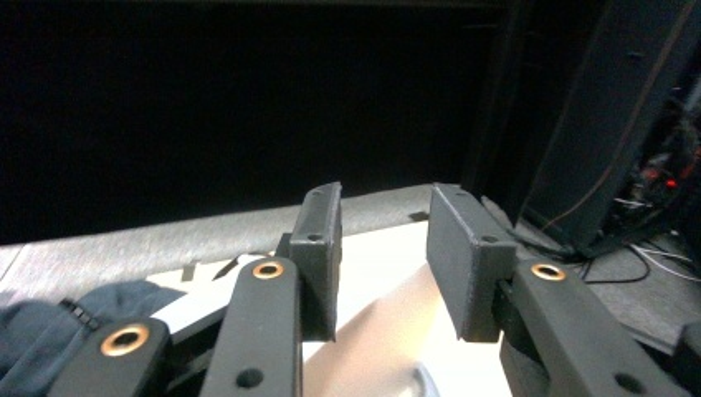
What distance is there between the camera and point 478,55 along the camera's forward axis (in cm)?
142.5

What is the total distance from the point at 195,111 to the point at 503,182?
4.314 feet

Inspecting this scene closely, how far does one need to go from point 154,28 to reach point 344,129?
71.7cm

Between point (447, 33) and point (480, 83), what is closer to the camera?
point (447, 33)

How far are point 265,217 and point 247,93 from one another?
30.37 inches

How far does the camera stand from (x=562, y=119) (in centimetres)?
141.1

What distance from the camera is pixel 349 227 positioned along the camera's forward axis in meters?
1.571

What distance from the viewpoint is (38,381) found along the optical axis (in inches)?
15.91

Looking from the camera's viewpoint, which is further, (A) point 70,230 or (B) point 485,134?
(B) point 485,134

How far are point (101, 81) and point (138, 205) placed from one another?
45.4 centimetres

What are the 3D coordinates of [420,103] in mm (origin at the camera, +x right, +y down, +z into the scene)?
(292, -390, 1480)

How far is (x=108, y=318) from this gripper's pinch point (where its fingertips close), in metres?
0.497

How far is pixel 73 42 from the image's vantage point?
976 millimetres

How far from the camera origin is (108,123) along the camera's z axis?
1113 millimetres

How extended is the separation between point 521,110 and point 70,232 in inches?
69.70

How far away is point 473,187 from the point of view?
1677 mm

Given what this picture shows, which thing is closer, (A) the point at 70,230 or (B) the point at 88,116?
(B) the point at 88,116

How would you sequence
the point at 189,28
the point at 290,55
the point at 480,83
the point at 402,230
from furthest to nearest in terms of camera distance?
the point at 480,83 > the point at 290,55 > the point at 189,28 > the point at 402,230

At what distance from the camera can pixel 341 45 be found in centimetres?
122.8

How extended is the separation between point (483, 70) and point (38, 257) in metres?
2.025

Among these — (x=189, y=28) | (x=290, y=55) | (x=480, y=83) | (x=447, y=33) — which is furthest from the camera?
(x=480, y=83)

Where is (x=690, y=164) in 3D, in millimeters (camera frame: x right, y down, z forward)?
(1497, -147, 1571)

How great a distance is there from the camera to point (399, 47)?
1.300m

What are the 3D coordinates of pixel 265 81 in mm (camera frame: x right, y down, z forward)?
(-286, -393, 1214)

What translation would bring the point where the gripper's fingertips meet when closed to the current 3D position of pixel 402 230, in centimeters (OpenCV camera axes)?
(10.4, 6.4, 66.2)

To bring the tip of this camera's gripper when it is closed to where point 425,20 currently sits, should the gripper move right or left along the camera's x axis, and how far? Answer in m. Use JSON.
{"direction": "right", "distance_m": 0.262}

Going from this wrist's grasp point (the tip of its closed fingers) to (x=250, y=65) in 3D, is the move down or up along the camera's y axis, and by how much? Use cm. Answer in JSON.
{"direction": "up", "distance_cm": 43.8}
